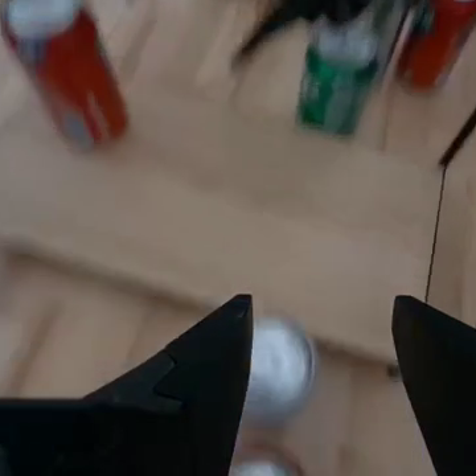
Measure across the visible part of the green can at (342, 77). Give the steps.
Real span ≈ 5.9 cm
Opposite edges: (306, 65), (370, 87)
Span in pixels = √((370 - 306)² + (87 - 65)²) = 68 px
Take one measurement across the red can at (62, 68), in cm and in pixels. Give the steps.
Real span ≈ 5.7 cm
Opposite edges: (32, 80), (104, 54)
Span in pixels = √((104 - 32)² + (80 - 54)²) = 77 px
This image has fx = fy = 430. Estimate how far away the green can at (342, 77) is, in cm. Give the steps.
Depth = focal length · real span / span in pixels = 430 · 5.9 / 68 = 37.3 cm
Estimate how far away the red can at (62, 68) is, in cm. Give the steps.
Depth = focal length · real span / span in pixels = 430 · 5.7 / 77 = 31.8 cm
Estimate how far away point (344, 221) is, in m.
0.375
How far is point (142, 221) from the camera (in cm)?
35.4
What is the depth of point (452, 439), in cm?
7.7
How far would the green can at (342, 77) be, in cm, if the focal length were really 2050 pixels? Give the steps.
Depth = focal length · real span / span in pixels = 2050 · 5.9 / 68 = 177.9 cm
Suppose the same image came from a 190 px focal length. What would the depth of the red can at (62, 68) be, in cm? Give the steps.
Depth = focal length · real span / span in pixels = 190 · 5.7 / 77 = 14.1 cm
